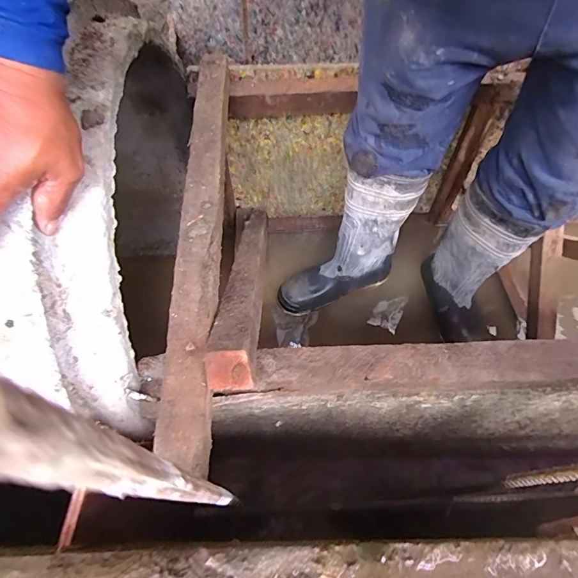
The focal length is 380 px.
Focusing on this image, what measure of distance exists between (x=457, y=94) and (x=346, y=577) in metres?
0.58

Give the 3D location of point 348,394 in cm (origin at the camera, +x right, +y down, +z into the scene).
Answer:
(6.6, 11.7, 42.7)

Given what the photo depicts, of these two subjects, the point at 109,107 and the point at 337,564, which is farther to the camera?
the point at 109,107

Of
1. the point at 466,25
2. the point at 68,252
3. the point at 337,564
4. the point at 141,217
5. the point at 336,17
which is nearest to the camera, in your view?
the point at 337,564

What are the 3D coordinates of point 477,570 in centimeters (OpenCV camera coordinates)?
(13.5, 20.1, 27.4)

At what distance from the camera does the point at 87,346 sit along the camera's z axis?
0.38m

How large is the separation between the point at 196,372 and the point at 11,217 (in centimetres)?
20.3

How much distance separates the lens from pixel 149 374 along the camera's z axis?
420mm

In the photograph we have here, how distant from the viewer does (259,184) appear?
3.147ft

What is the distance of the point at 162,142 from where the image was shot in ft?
2.72

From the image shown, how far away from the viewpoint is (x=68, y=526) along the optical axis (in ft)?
1.09

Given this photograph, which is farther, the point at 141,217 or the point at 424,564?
the point at 141,217

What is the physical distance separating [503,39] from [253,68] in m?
0.44

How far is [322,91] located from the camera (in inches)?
28.38

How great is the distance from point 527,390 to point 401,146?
0.43 m

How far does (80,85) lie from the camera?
378 millimetres

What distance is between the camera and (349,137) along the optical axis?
676mm

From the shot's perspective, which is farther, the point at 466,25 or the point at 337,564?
the point at 466,25

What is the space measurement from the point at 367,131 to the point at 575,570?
598 millimetres

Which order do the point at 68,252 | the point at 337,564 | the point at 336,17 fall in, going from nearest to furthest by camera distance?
the point at 337,564 < the point at 68,252 < the point at 336,17

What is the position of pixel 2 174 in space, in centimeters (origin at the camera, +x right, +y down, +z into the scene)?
(-20.9, -8.4, 28.0)

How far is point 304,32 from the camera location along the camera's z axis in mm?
818

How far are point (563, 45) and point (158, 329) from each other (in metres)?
0.94
